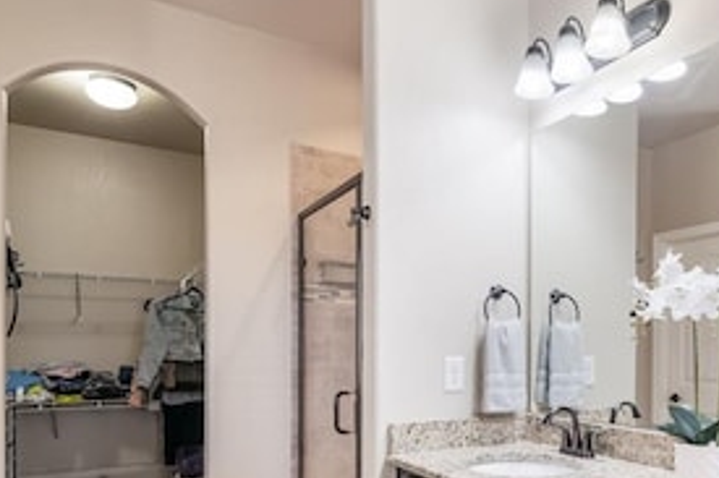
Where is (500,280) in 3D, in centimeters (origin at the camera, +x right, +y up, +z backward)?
(53, -15, -233)

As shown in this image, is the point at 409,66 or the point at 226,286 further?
the point at 226,286

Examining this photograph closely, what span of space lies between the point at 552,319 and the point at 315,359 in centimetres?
137

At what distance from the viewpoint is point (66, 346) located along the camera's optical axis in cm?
508

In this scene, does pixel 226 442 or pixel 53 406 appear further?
pixel 53 406

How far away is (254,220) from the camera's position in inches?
130

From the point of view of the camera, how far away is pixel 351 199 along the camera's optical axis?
113 inches

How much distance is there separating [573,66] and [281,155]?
164cm

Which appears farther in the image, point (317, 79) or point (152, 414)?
point (152, 414)

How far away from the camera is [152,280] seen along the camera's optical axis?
5.27m

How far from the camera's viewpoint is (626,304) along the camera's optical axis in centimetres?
191

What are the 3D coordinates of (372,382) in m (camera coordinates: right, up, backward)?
(0.06, -0.48, -2.13)

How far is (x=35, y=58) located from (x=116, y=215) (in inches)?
89.6

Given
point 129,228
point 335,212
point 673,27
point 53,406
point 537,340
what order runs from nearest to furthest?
point 673,27, point 537,340, point 335,212, point 53,406, point 129,228

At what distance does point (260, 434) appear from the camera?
124 inches

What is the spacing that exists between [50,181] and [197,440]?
203 cm

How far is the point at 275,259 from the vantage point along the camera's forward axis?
3316 mm

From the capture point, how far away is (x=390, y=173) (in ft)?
7.33

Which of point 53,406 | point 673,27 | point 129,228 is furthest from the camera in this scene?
point 129,228

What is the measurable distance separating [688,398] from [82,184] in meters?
4.60

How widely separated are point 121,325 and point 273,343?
2.31 metres

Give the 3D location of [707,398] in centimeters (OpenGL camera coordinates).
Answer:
(94, -43, -152)

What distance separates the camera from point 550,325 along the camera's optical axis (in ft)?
7.34
